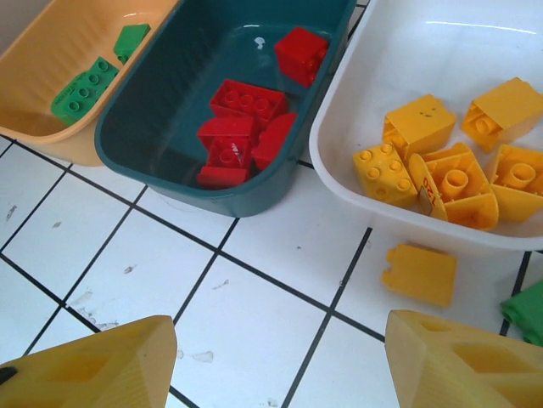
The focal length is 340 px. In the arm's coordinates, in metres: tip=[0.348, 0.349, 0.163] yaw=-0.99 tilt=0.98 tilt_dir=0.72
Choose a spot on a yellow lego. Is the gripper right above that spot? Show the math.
Yellow lego: at (502, 115)
Going straight down, the gripper lands at: (322, 366)
Offset right in the image ≈ 0.141 m
Offset up in the image ≈ 0.153 m
Image right, in the arm's axes = (cos(yaw), sin(yaw)) = (cos(-0.99), sin(-0.99)) = (0.549, -0.836)
Image up, in the arm's axes = (-sin(yaw), cos(yaw)) = (0.836, 0.549)
Move = offset right * image right + offset up * image up = 0.141 * (0.549, -0.836) + 0.153 * (0.836, 0.549) = (0.205, -0.034) m
New position = tip + move = (0.348, 0.349) + (0.205, -0.034) = (0.553, 0.315) m
Length of the move = sqrt(0.205^2 + (-0.034)^2) = 0.208 m
Lined up (within 0.02 m)? 0.208 >= 0.02, so no
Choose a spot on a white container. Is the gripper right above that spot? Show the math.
White container: at (413, 48)
Going straight down, the gripper lands at: (322, 366)
Offset right in the image ≈ 0.108 m
Offset up in the image ≈ 0.264 m
Image right, in the arm's axes = (cos(yaw), sin(yaw)) = (cos(-0.99), sin(-0.99)) = (0.549, -0.836)
Image up, in the arm's axes = (-sin(yaw), cos(yaw)) = (0.836, 0.549)
Move = offset right * image right + offset up * image up = 0.108 * (0.549, -0.836) + 0.264 * (0.836, 0.549) = (0.280, 0.055) m
New position = tip + move = (0.348, 0.349) + (0.280, 0.055) = (0.628, 0.404) m
Length of the move = sqrt(0.280^2 + 0.055^2) = 0.285 m
Lined up (within 0.02 m)? 0.285 >= 0.02, so no
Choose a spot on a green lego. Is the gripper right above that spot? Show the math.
Green lego: at (132, 34)
Going straight down, the gripper lands at: (322, 366)
Offset right in the image ≈ -0.175 m
Offset up in the image ≈ 0.325 m
Image right, in the arm's axes = (cos(yaw), sin(yaw)) = (cos(-0.99), sin(-0.99)) = (0.549, -0.836)
Image up, in the arm's axes = (-sin(yaw), cos(yaw)) = (0.836, 0.549)
Move = offset right * image right + offset up * image up = -0.175 * (0.549, -0.836) + 0.325 * (0.836, 0.549) = (0.176, 0.325) m
New position = tip + move = (0.348, 0.349) + (0.176, 0.325) = (0.524, 0.674) m
Length of the move = sqrt(0.176^2 + 0.325^2) = 0.370 m
Lined up (within 0.02 m)? 0.370 >= 0.02, so no
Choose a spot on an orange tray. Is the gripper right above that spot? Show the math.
Orange tray: at (72, 33)
Going straight down, the gripper lands at: (322, 366)
Offset right in the image ≈ -0.258 m
Offset up in the image ≈ 0.354 m
Image right, in the arm's axes = (cos(yaw), sin(yaw)) = (cos(-0.99), sin(-0.99)) = (0.549, -0.836)
Image up, in the arm's axes = (-sin(yaw), cos(yaw)) = (0.836, 0.549)
Move = offset right * image right + offset up * image up = -0.258 * (0.549, -0.836) + 0.354 * (0.836, 0.549) = (0.154, 0.410) m
New position = tip + move = (0.348, 0.349) + (0.154, 0.410) = (0.502, 0.759) m
Length of the move = sqrt(0.154^2 + 0.410^2) = 0.438 m
Lined up (within 0.02 m)? 0.438 >= 0.02, so no
